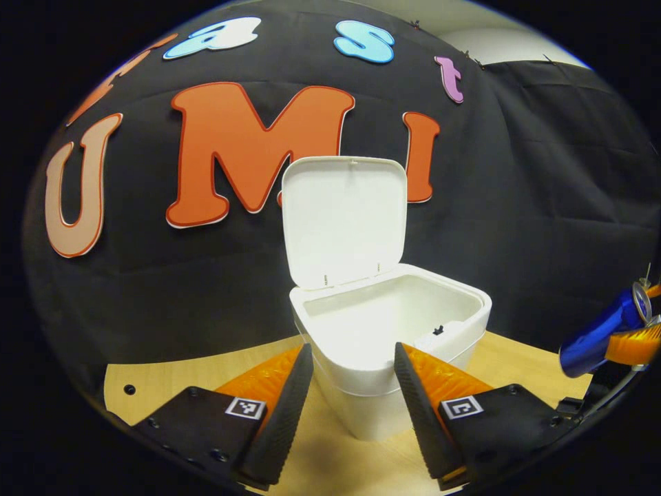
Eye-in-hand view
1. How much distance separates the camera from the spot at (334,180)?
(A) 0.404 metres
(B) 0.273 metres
(B) 0.273 metres
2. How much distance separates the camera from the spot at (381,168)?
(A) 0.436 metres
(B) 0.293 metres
(B) 0.293 metres
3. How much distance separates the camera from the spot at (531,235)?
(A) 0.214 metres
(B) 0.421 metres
(B) 0.421 metres
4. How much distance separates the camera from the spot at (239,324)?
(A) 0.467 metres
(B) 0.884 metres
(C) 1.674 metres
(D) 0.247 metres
(A) 0.467 metres
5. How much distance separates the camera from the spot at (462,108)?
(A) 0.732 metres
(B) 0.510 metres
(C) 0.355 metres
(B) 0.510 metres
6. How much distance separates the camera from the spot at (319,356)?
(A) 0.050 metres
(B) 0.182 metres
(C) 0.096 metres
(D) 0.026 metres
(B) 0.182 metres
